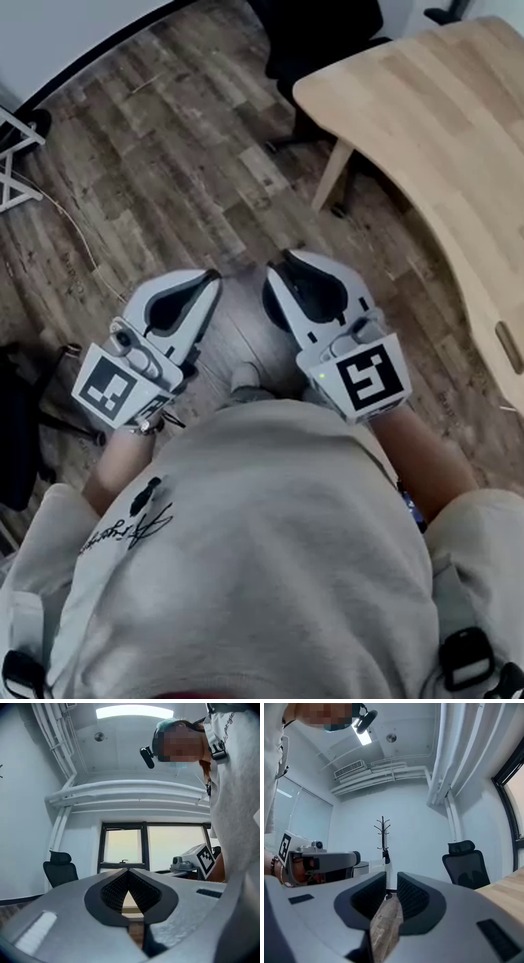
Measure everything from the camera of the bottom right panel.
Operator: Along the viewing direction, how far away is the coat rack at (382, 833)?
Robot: 183.0 centimeters.
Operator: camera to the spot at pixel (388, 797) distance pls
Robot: 211.3 centimeters.
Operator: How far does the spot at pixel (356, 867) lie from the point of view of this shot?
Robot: 132.7 centimeters.
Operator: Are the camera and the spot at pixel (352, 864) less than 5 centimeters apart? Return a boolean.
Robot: False
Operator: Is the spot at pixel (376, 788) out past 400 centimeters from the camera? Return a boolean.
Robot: False
